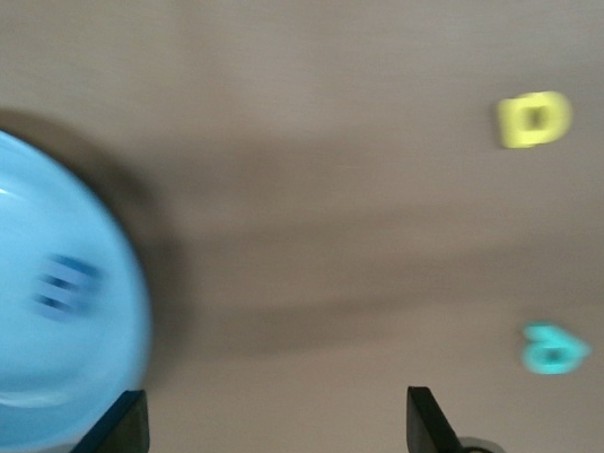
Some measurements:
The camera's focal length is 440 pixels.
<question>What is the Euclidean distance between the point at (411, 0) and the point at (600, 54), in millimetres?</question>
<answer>~93 mm</answer>
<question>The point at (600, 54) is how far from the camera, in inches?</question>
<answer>~8.0 in</answer>
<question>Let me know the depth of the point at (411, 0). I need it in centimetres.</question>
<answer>~20.1 cm</answer>
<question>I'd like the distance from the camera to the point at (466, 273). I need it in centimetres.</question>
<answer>~23.9 cm</answer>
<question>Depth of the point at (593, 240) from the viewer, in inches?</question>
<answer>~9.0 in</answer>
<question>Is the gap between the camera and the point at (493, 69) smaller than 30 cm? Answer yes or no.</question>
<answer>Yes</answer>
